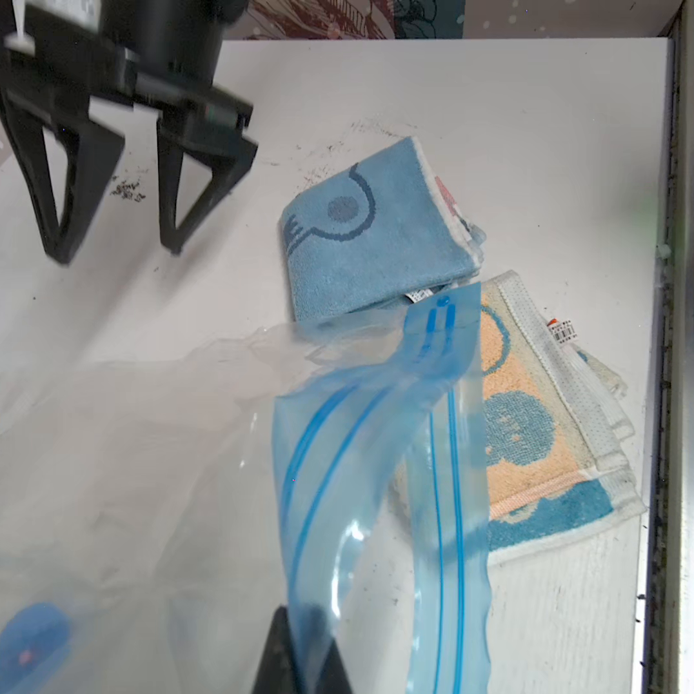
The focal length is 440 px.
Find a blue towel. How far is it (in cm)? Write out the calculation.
Position in the image: (380, 237)
Opposite edges: (290, 280), (452, 199)
Apparent span = sqrt((452 - 290)^2 + (280 - 199)^2) = 181 px
Actual span: about 14.2 cm
Distance from the camera = focal length * actual span / apparent span = 440 * 14.2 / 181 = 34.5 cm
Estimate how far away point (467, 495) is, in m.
0.243
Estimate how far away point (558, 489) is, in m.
0.237
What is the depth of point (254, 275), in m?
0.379
